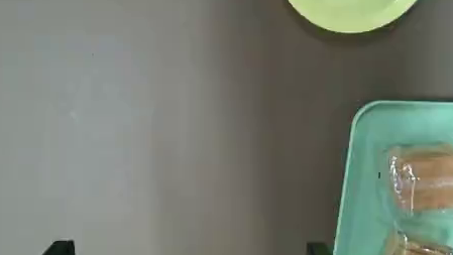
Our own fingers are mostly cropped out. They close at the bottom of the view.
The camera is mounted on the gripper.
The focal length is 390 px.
To center on the tray @ [362, 176], the arm must translate right.
The approach-axis offset between the TCP and the tray @ [362, 176] is 0.36 m.
